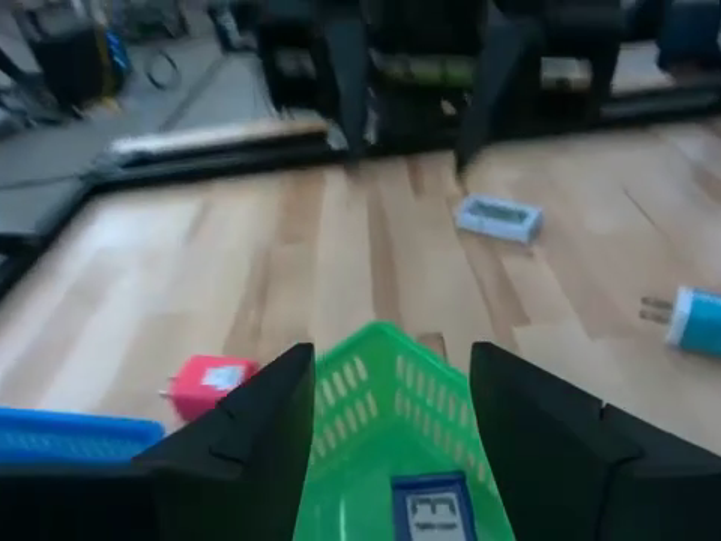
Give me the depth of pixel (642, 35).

727mm

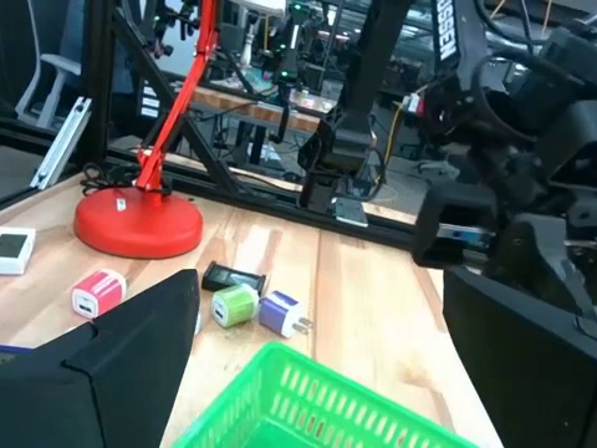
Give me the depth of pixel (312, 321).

414mm

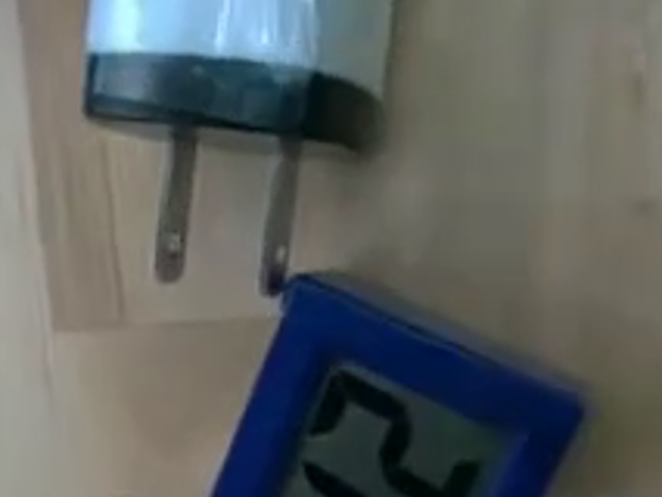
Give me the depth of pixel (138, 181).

130mm

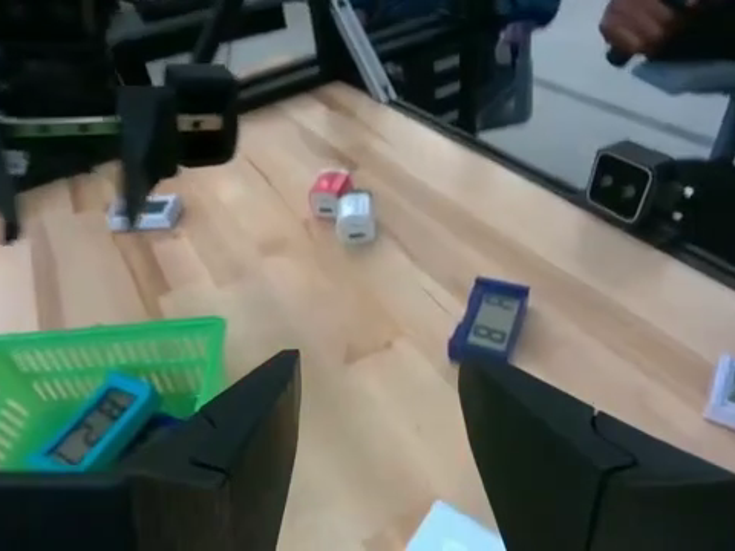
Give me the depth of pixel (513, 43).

1245mm

